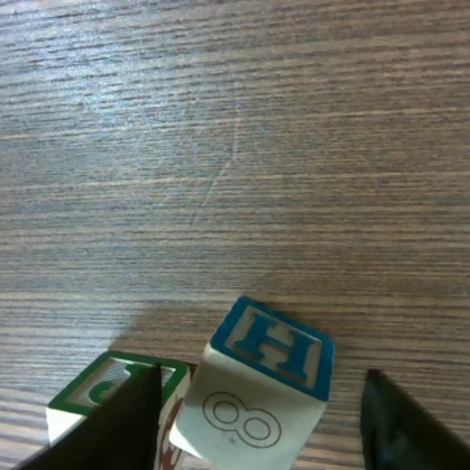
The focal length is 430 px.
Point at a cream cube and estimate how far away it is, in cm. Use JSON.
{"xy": [257, 396], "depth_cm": 9.7}
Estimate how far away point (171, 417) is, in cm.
11.8
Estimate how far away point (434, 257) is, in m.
0.11
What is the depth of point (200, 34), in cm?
10.8
